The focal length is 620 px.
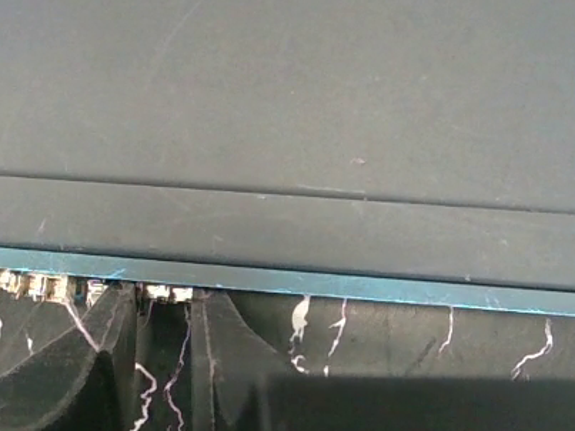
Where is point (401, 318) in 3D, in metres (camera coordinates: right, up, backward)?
(0.030, -0.028, -0.174)

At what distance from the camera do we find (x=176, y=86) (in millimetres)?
133

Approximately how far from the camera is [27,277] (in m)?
0.133

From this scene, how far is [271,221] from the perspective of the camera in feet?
0.428

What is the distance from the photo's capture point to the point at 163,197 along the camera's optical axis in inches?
5.12

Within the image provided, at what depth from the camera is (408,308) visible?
170 mm

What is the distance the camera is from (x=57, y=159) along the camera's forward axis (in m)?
0.130

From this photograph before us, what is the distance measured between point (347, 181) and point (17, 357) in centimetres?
10.7

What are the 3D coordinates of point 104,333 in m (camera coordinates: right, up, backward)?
(-0.031, -0.020, -0.100)

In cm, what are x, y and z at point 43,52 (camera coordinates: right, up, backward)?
(-5.5, 3.7, -13.2)

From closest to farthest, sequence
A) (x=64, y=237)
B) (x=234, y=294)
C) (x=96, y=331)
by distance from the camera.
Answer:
(x=96, y=331) < (x=64, y=237) < (x=234, y=294)

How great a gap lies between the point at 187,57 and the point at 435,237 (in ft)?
0.212

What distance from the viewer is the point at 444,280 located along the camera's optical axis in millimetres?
132

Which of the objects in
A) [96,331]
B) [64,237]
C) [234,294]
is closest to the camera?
[96,331]

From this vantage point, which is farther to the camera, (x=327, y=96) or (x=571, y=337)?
(x=571, y=337)

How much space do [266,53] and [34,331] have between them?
10.1 centimetres

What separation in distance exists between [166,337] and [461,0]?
0.365ft

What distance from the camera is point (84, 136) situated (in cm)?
13.1

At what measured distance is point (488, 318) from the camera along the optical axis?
0.176 meters

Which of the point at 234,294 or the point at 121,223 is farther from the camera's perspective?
the point at 234,294

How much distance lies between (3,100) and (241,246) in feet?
0.204

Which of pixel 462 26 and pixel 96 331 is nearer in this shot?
pixel 96 331

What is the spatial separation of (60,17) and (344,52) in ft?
0.208
